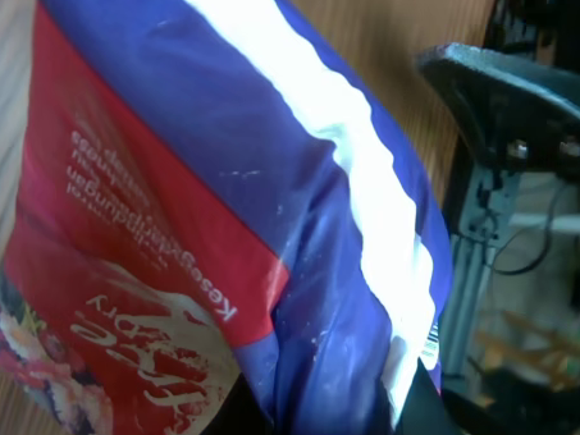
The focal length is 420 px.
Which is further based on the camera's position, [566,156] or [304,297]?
[566,156]

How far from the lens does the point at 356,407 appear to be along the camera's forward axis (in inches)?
2.49

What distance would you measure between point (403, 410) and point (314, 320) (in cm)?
1.9

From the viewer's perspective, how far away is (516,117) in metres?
0.128

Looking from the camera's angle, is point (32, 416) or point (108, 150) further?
point (32, 416)

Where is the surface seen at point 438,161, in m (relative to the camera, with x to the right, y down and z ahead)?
(0.138, -0.052, 0.374)

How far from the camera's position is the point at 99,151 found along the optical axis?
8.3cm

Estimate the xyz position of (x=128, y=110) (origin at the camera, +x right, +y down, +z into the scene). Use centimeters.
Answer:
(-2.7, -1.8, 7.3)

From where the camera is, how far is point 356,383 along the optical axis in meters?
0.065

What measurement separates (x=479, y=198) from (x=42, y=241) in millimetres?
365

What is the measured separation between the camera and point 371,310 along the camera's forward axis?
0.068 metres

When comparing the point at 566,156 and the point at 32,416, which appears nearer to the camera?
the point at 566,156

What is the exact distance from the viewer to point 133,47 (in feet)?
0.241

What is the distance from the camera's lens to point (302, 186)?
0.071 metres

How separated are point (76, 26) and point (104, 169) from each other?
2.6 centimetres

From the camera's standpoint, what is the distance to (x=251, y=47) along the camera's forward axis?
3.00 inches

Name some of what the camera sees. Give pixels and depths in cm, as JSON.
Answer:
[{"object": "packet", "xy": [232, 214], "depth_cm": 7.2}]

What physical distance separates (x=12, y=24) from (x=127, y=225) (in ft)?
0.688
